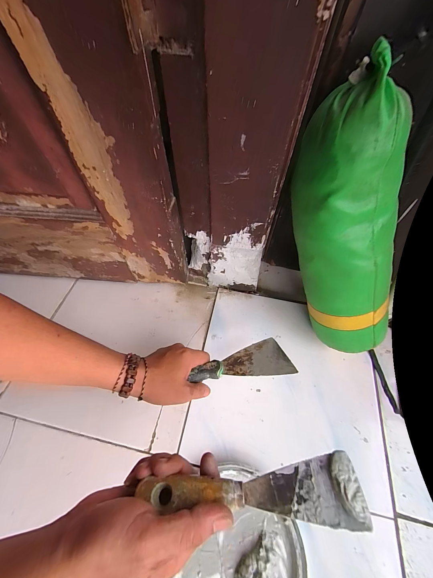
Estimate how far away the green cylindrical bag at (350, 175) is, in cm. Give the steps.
Opposite edges: (380, 37), (340, 352)
True size ≈ 41.6 cm
Size in pixels = √((380 − 340)² + (352 − 37)²) = 318 px
Focal length ≈ 230 px
Distance = focal length × true size / size in pixels = 230 × 41.6 / 318 = 30.1 cm
